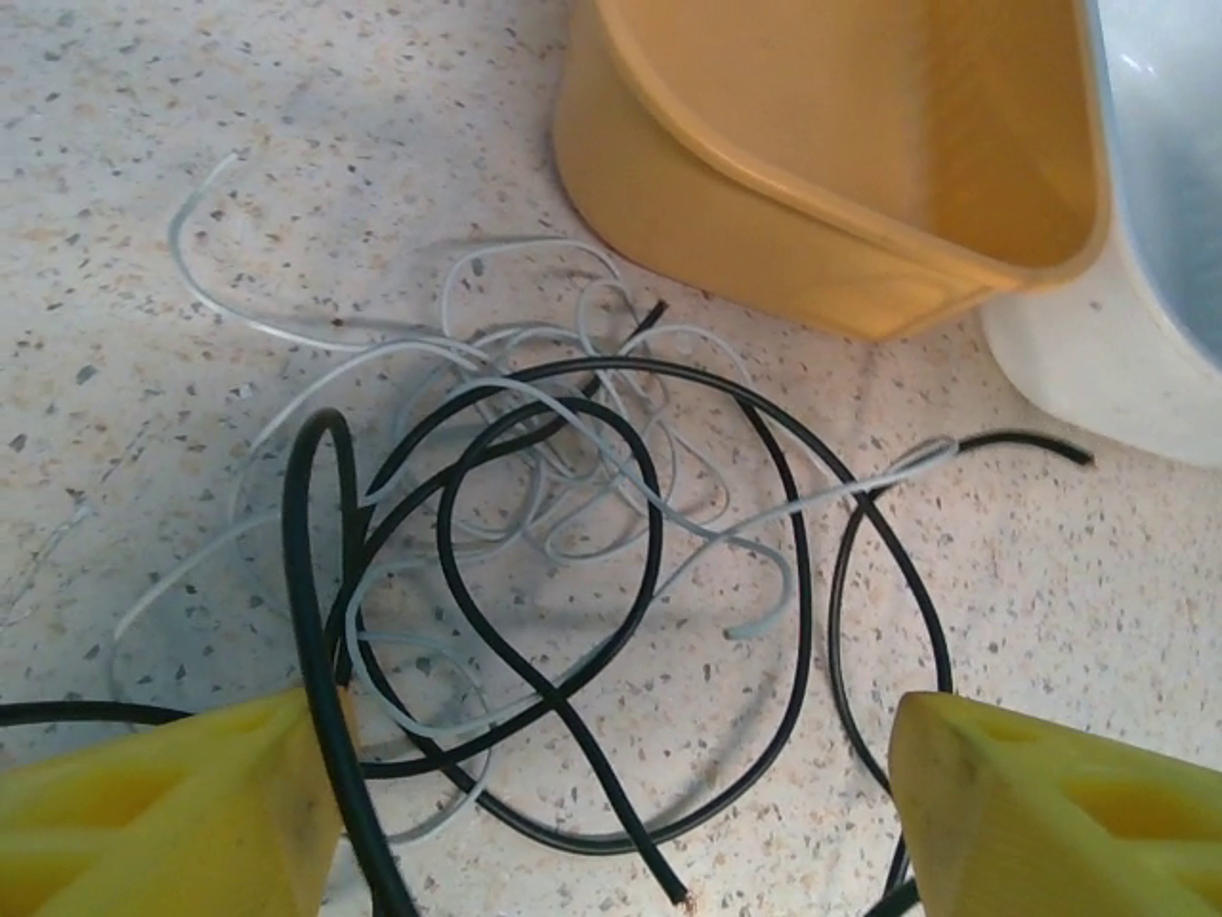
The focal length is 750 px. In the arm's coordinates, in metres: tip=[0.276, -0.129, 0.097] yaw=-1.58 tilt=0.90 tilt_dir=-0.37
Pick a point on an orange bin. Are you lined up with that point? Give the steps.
Orange bin: pixel (762, 213)
Where the gripper would land, going straight down: (481, 727)
Error right in the image ≈ 0.048 m
Error up in the image ≈ 0.114 m
Image right, in the arm's axes = (cos(yaw), sin(yaw)) = (cos(-1.58), sin(-1.58)) = (-0.009, -1.000)
Image up, in the arm's axes = (-sin(yaw), cos(yaw)) = (1.000, -0.009)
Move = error right * image right + error up * image up = 0.048 * (-0.009, -1.000) + 0.114 * (1.000, -0.009) = (0.114, -0.049) m
Goal = tip + move = (0.276, -0.129) + (0.114, -0.049) = (0.390, -0.178) m
Length of the move = sqrt(0.114^2 + (-0.049)^2) = 0.124 m
Lined up (within 0.02 m)? 0.124 >= 0.02, so no
